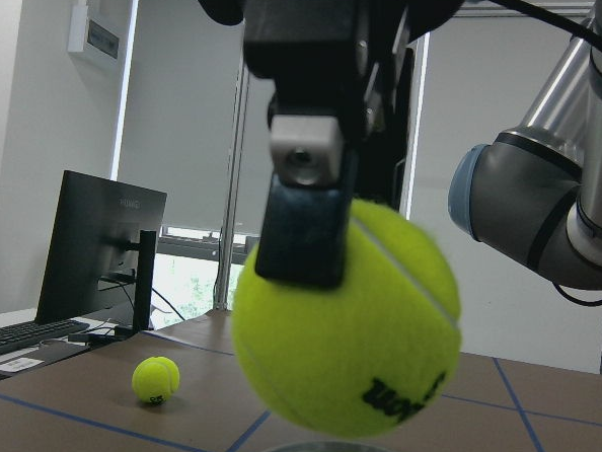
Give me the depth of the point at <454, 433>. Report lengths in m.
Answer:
0.715
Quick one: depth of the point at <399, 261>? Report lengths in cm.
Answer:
14.3
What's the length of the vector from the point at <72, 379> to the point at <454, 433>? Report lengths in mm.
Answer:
605
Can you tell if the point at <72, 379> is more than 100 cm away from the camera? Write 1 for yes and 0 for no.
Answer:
0
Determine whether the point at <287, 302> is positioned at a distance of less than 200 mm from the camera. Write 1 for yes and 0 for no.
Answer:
1
